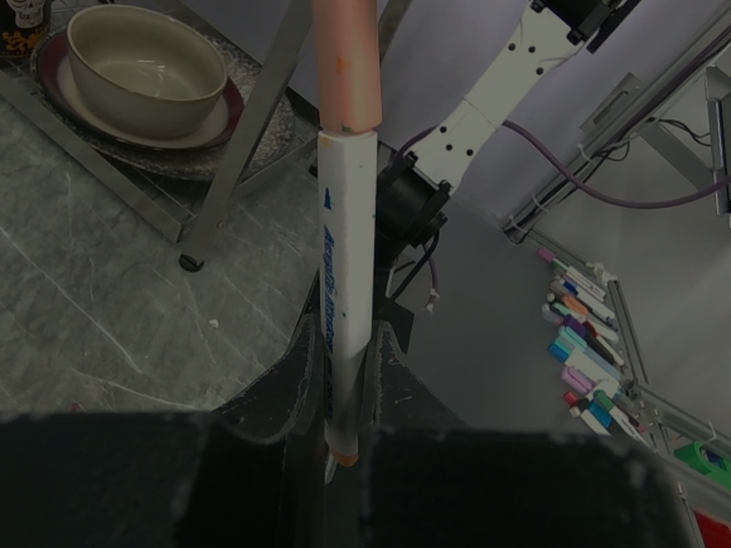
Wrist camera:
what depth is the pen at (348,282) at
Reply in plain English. About 4.1 inches from the camera.
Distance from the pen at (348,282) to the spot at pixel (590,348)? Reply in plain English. I get 29.1 inches.
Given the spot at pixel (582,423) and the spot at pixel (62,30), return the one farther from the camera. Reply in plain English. I'd go with the spot at pixel (582,423).
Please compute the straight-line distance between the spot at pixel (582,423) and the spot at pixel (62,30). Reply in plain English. My estimate is 29.9 inches.
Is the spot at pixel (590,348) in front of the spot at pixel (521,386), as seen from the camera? no
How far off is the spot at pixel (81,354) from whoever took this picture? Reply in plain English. 15.1 inches, roughly.
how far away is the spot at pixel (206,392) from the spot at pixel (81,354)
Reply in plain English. It comes to 3.9 inches.
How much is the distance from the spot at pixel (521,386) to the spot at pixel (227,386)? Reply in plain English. About 14.9 inches.
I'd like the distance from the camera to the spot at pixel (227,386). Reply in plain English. Its depth is about 16.9 inches.
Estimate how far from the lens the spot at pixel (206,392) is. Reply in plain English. About 16.3 inches from the camera.
